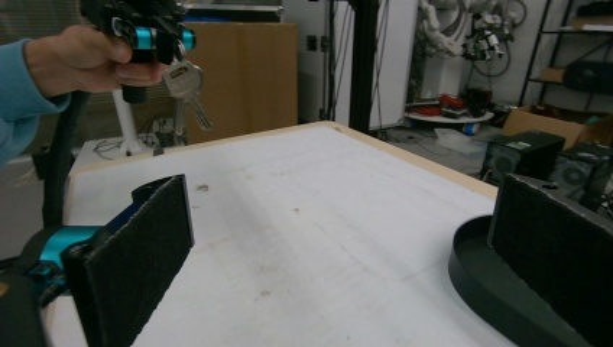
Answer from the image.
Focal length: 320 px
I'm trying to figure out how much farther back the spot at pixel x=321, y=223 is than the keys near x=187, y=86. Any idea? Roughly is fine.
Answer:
roughly 16 cm
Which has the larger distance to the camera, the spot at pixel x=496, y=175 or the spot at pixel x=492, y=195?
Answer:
the spot at pixel x=496, y=175
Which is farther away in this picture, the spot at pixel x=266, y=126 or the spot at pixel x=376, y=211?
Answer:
the spot at pixel x=266, y=126
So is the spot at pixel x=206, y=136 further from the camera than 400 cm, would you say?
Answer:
nope
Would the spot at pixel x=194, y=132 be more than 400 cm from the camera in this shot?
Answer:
nope
